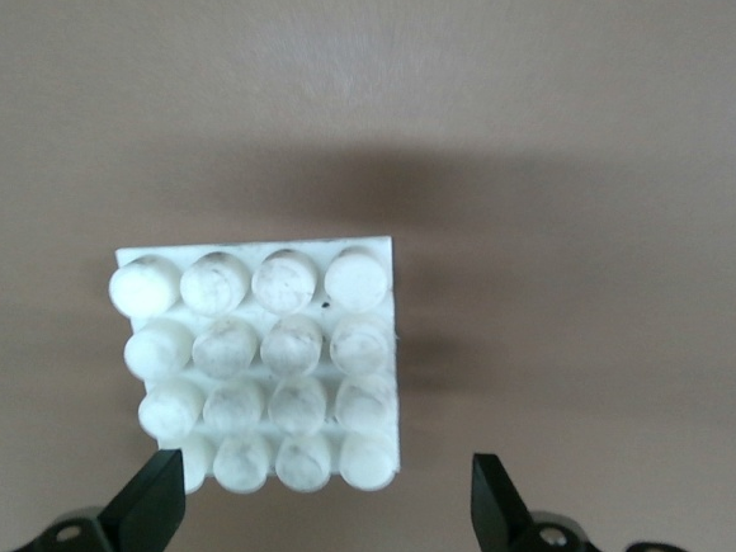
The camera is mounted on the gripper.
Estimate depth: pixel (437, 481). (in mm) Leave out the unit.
273
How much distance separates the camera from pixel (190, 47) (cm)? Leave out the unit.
20.9
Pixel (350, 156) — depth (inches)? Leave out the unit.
8.7
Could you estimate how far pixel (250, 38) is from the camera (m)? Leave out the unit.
0.208
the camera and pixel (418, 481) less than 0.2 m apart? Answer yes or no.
no
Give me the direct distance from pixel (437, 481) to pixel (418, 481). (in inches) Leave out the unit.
0.4
